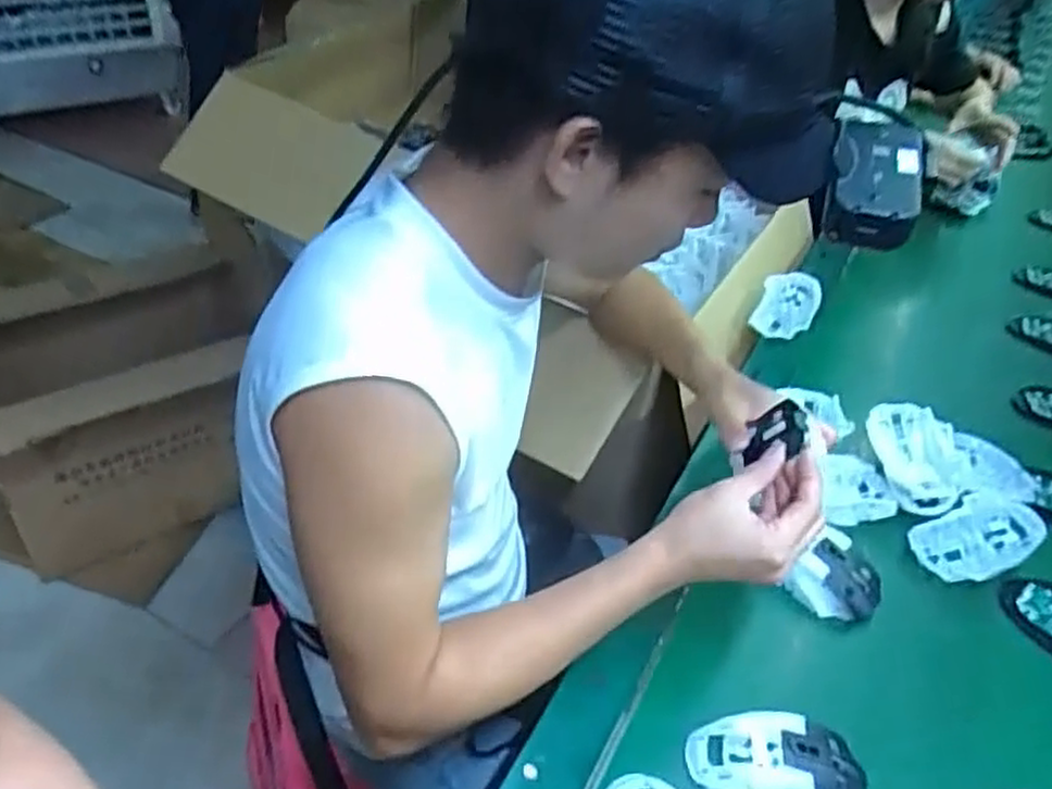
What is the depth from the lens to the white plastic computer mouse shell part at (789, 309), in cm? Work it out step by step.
Edges: (802, 272), (772, 339)
Real size across the line of sight: about 8.9 cm
Size in the image = sqrt((802 - 772)^2 + (339 - 272)^2) = 73 px
Focal length: about 810 px
Distance from the camera = focal length * real size / size in the image = 810 * 8.9 / 73 = 98.8 cm
